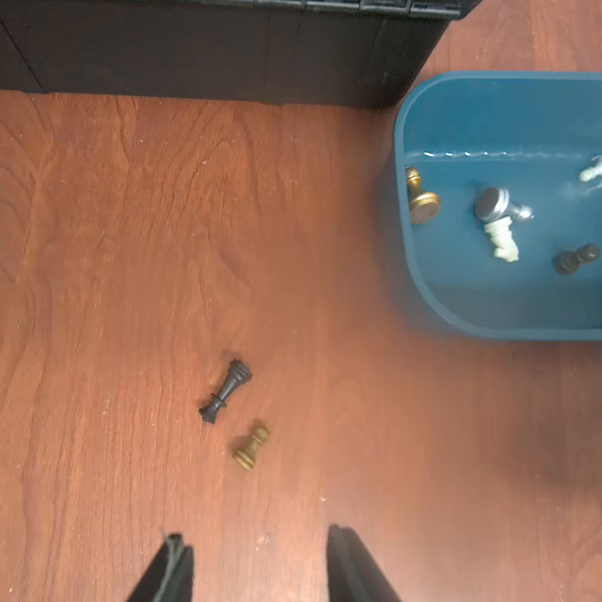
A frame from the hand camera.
Distance from the fingertips to the black pawn located at x=578, y=259: 31.4 cm.
Taken left-right from the claw, the white knight located at x=502, y=244 is located 17.8 cm right.
The white knight located at x=502, y=244 lies ahead of the gripper tips, along the gripper axis, by 22.4 cm.
